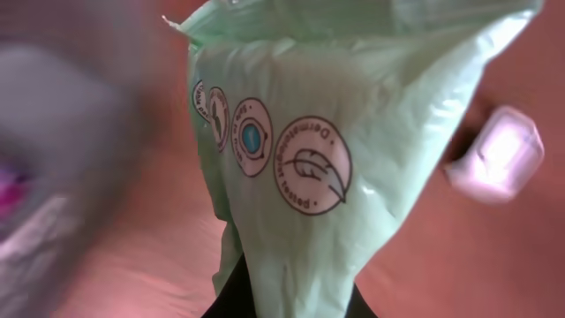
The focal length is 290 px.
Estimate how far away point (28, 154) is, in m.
0.364
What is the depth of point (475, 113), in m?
0.521
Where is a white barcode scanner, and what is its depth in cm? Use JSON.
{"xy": [494, 155], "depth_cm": 47.5}
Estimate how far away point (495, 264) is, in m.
0.543
